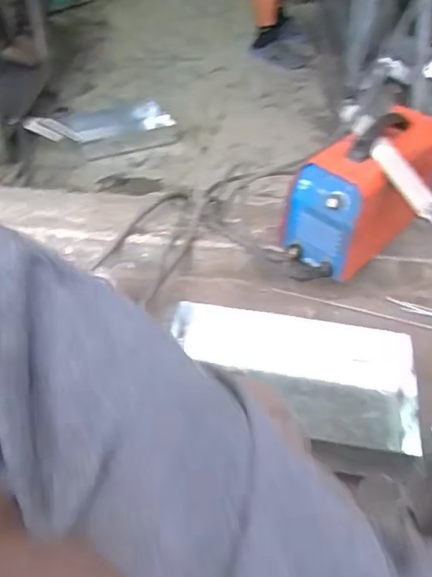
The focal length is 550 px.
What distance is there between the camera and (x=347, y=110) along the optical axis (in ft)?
3.259

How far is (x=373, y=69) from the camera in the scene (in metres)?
2.095

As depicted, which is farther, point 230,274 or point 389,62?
point 389,62

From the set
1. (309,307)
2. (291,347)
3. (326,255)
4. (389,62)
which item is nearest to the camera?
(291,347)

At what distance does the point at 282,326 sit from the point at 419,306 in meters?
0.376

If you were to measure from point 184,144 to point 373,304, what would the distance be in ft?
4.026

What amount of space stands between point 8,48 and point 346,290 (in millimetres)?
1653

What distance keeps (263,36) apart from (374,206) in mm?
2084

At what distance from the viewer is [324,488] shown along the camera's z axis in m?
0.209

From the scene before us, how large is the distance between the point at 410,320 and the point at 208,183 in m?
1.033

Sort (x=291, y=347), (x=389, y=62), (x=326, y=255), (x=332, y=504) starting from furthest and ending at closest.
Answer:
(x=389, y=62) → (x=326, y=255) → (x=291, y=347) → (x=332, y=504)

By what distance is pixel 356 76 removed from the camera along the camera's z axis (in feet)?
7.224

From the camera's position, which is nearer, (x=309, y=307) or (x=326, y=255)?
(x=326, y=255)

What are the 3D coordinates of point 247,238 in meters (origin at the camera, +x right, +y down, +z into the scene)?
(0.064, -0.099, 1.099)

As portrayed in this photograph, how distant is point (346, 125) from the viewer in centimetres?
98.7

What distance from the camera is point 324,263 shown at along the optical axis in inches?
39.37

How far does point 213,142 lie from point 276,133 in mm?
269

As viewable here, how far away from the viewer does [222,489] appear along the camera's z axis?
18.7 cm

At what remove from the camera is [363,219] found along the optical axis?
93.1cm

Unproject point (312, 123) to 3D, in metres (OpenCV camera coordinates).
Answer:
(0.430, -0.734, 2.441)

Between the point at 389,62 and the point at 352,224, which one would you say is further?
the point at 389,62

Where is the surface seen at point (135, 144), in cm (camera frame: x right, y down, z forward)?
(-30.1, -53.9, 208.8)

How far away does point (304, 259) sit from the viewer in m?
1.023
